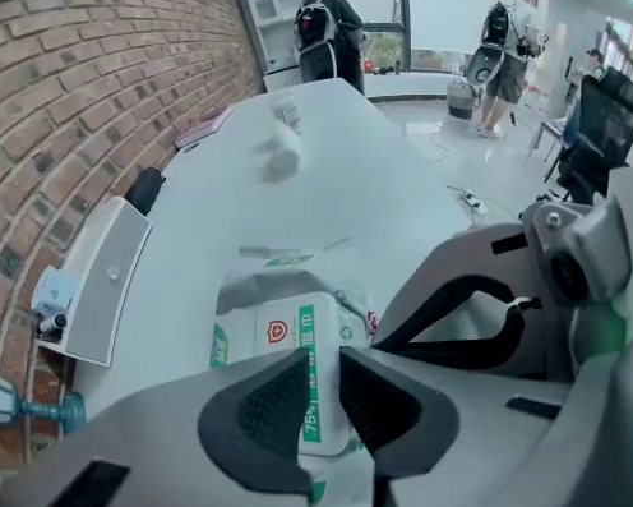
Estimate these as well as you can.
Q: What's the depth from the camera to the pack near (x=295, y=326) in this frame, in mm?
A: 117 millimetres
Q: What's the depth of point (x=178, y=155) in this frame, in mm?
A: 484 millimetres
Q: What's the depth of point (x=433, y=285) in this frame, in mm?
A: 94 millimetres
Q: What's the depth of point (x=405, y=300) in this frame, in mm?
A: 105 millimetres
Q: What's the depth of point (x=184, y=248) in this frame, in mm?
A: 237 millimetres
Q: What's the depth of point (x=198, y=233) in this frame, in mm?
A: 248 millimetres
